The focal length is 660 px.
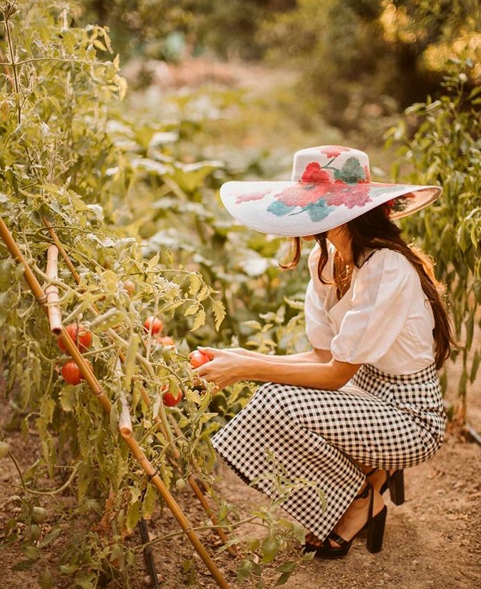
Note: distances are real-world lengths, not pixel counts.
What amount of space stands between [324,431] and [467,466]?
86 cm

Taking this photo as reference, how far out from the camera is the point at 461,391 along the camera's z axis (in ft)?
7.36

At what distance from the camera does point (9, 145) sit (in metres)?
1.54

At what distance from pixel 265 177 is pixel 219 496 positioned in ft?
10.0

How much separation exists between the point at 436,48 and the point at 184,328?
2735 mm

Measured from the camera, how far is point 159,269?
4.59 ft

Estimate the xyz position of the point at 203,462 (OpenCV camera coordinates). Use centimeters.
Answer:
(-8, 38, 151)

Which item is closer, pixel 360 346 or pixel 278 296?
pixel 360 346

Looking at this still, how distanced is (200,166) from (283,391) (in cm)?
201

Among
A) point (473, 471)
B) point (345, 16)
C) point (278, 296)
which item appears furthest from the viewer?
point (345, 16)

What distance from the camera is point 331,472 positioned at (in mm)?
1710

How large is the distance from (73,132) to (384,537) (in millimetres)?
1500

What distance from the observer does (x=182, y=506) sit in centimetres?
204

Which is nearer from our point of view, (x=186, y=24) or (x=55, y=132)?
(x=55, y=132)

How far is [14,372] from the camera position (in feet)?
4.58

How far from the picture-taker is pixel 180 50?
31.8ft

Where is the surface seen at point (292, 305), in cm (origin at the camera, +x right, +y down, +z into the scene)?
(18, 4, 222)

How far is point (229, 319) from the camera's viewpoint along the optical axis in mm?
2682

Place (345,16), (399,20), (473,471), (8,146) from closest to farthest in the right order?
(8,146)
(473,471)
(399,20)
(345,16)

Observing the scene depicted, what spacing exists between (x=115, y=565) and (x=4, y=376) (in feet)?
1.92

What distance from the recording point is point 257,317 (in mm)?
2762

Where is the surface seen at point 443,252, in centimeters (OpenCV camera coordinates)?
(66, -14, 215)
